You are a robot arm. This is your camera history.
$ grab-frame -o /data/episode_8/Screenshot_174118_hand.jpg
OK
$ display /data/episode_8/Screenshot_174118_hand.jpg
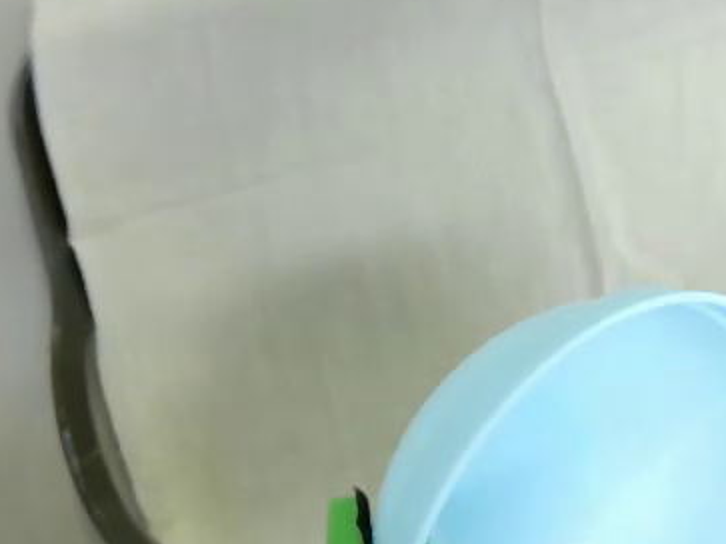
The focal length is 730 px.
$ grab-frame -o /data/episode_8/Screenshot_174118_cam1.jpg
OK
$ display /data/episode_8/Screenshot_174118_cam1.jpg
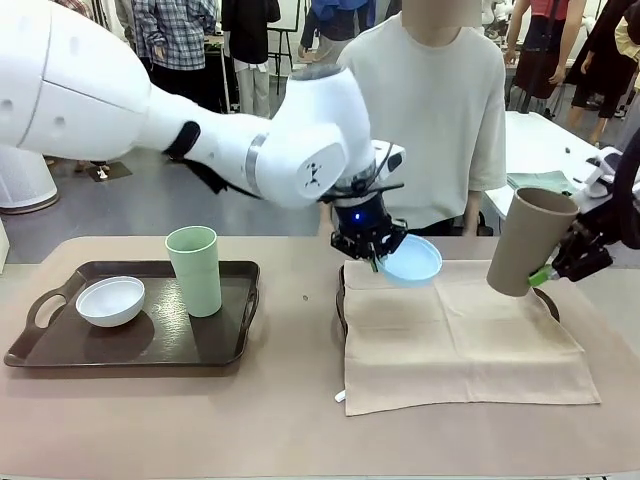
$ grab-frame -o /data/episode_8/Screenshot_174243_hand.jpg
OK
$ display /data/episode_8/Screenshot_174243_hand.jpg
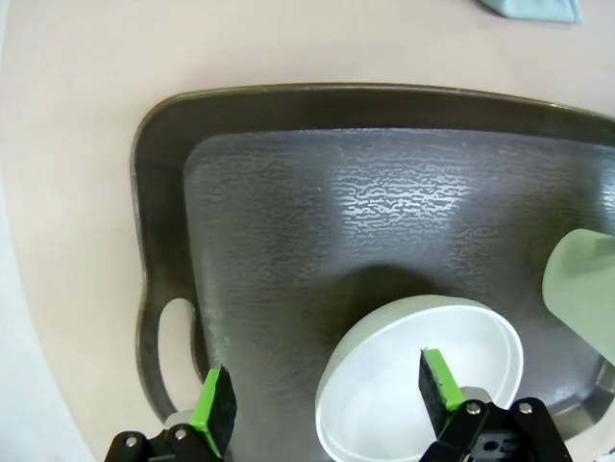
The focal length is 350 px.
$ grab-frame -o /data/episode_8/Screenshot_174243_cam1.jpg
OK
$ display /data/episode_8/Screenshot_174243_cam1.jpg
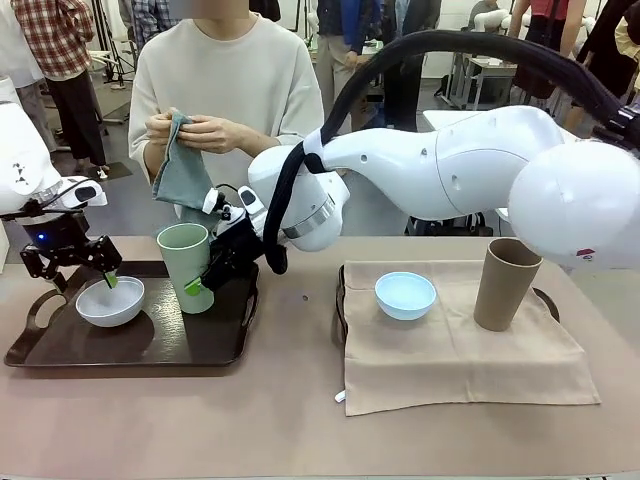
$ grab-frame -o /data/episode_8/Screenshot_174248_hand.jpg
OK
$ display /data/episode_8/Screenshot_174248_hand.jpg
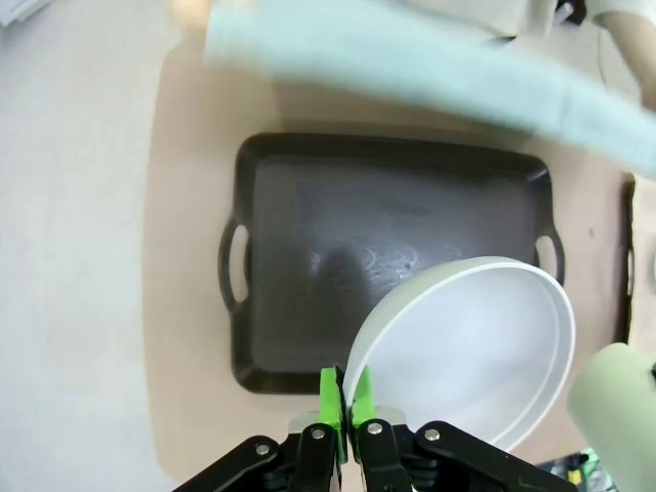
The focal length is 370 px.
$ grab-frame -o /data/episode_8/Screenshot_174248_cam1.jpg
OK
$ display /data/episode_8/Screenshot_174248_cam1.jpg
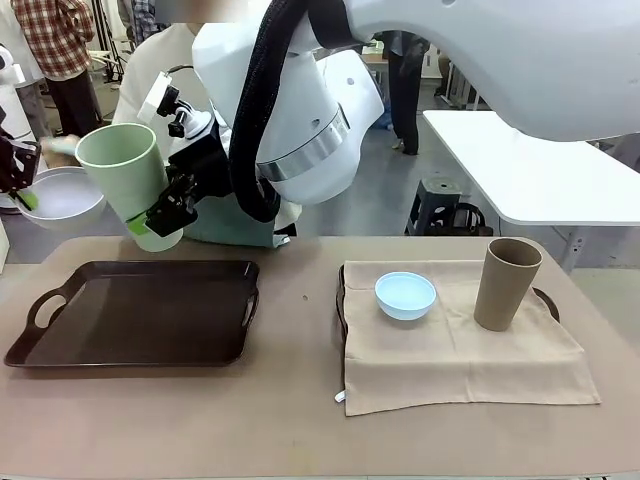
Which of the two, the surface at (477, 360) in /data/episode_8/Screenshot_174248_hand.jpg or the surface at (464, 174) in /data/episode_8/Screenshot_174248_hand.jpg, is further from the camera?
The surface at (464, 174) in /data/episode_8/Screenshot_174248_hand.jpg.
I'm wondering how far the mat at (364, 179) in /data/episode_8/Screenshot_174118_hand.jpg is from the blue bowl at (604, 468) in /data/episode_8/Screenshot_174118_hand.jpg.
Roughly 15.0 centimetres.
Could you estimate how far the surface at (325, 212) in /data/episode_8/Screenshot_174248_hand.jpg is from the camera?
Its depth is about 43.0 centimetres.
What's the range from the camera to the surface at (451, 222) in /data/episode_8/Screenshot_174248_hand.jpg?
45.4 centimetres or so.
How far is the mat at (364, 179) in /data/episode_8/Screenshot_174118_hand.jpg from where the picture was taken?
It's about 27.3 centimetres away.
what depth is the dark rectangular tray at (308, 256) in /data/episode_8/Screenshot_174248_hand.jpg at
42.8 centimetres, roughly.
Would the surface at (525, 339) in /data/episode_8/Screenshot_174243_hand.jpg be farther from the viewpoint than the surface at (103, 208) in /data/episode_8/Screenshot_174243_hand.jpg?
Yes
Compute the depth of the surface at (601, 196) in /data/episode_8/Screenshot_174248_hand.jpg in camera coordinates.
The surface at (601, 196) in /data/episode_8/Screenshot_174248_hand.jpg sits about 50.7 centimetres away.
